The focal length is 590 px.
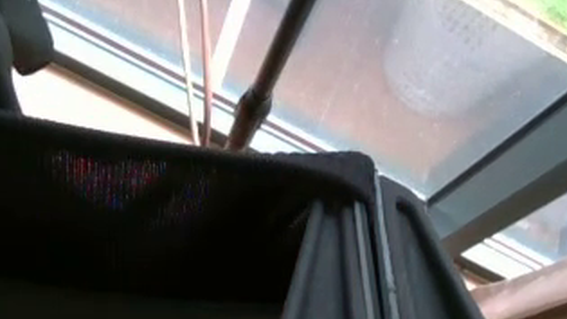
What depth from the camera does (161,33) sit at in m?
1.559

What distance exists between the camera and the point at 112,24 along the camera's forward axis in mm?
1573

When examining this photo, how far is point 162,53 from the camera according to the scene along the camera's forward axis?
1.580m

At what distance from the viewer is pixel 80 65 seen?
1535mm

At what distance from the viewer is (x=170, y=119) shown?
1.566 metres

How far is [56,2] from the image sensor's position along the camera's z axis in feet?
5.136

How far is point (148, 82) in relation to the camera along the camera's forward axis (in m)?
1.560

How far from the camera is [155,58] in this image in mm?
1584
